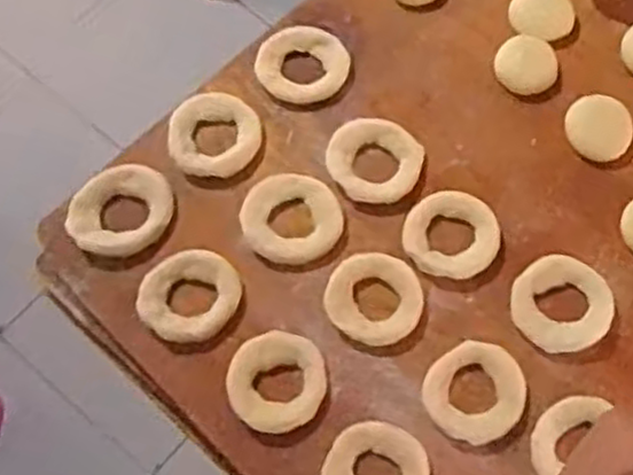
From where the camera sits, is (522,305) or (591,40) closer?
(522,305)

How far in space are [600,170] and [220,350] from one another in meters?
0.287

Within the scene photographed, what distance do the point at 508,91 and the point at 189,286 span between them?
0.262 metres

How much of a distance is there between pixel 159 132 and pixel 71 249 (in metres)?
0.099

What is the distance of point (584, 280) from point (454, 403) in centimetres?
11.8

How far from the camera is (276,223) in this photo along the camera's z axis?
56.6 cm

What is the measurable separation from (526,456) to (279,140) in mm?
278

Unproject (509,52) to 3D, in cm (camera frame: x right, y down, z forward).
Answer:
(14.2, -13.6, 56.7)

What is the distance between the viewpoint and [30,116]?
179.5 cm

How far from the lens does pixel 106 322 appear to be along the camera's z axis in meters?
0.569

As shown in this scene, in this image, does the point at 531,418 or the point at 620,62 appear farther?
the point at 620,62

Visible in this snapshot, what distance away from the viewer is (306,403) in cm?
52.6

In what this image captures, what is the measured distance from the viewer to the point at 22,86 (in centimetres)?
182.7

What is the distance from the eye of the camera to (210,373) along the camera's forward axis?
54.4 centimetres

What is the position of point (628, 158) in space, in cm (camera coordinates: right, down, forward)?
(22.3, -5.6, 53.8)

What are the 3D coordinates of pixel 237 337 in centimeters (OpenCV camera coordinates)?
(-4.7, 6.6, 54.7)

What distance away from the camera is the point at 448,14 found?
59.8 centimetres

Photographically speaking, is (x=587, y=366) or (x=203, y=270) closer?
(x=587, y=366)

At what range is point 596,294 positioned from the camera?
0.506 meters

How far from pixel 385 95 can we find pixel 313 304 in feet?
0.527

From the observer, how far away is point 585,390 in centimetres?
49.2
